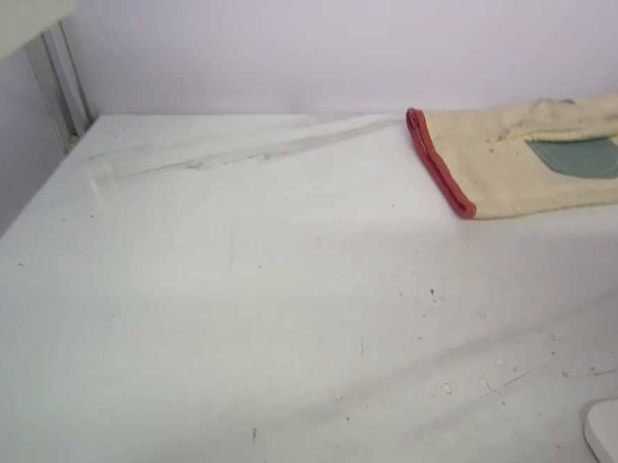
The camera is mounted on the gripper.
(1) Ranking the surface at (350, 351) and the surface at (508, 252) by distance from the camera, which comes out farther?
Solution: the surface at (508, 252)
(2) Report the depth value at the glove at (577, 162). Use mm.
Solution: 363 millimetres
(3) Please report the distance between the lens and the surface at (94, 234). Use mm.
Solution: 338 millimetres
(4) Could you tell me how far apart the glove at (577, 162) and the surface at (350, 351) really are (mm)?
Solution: 242 millimetres
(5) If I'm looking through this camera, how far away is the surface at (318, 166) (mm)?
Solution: 389 millimetres
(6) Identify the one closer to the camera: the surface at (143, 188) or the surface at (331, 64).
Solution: the surface at (143, 188)
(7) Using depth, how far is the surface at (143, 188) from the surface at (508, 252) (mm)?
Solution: 274 millimetres
